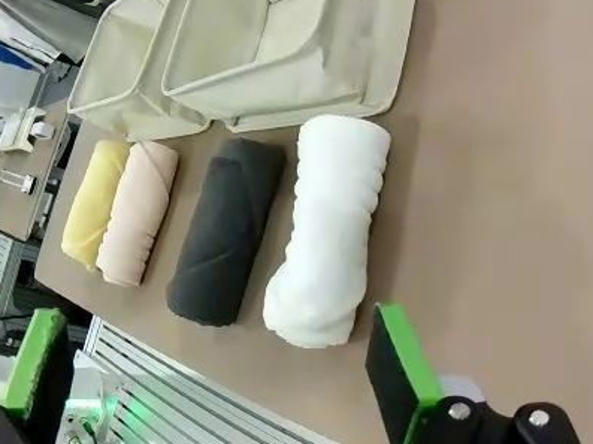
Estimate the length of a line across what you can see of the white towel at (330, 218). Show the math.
Actual size ≈ 20.8 cm
Edge pixels: (303, 347), (352, 118)
Size in the image = √((352 − 303)² + (347 − 118)²) = 234 px
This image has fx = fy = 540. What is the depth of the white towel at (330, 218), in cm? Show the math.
Depth = focal length × actual size ÷ size in the image = 540 × 20.8 ÷ 234 = 48.0 cm
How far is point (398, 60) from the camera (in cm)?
53.3
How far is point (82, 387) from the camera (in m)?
1.04
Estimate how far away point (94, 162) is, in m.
0.92
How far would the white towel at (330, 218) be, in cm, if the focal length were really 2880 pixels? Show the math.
Depth = focal length × actual size ÷ size in the image = 2880 × 20.8 ÷ 234 = 256.0 cm
